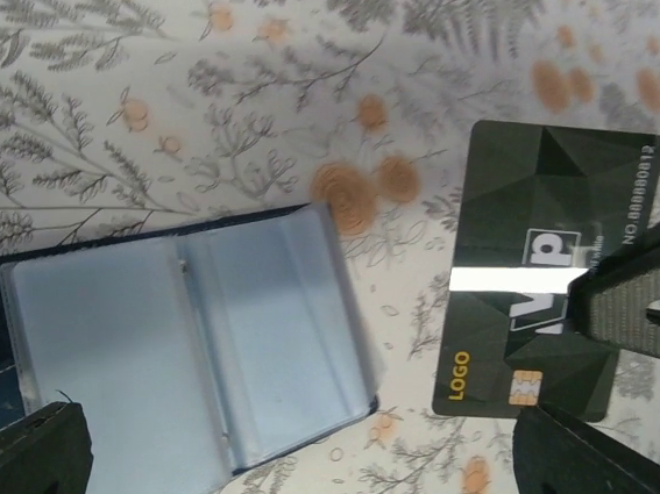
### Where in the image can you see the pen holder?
I can't answer that: there isn't a pen holder in the photo.

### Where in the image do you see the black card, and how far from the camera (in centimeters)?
column 532, row 227, 14.2 cm

